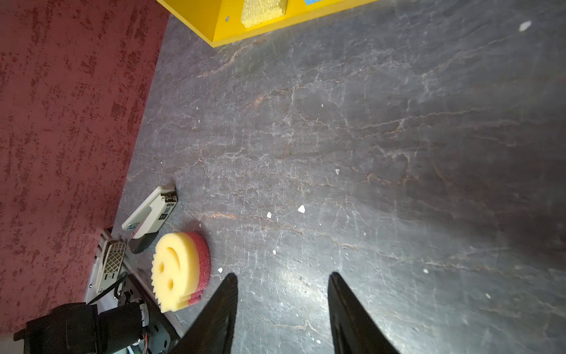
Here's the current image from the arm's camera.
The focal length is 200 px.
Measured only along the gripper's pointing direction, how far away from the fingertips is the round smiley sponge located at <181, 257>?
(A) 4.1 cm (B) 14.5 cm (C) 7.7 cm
B
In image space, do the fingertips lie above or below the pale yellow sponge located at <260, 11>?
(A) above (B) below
B
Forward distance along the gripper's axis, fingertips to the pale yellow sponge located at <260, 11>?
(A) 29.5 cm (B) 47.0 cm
A
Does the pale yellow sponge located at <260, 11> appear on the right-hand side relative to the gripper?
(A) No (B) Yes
A
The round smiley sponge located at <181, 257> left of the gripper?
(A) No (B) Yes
B
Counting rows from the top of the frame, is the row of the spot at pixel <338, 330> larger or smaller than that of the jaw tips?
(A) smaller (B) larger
B
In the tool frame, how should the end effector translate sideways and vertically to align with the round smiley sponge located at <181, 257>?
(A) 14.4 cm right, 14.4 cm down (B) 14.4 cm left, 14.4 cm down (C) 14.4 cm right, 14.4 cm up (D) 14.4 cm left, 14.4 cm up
B
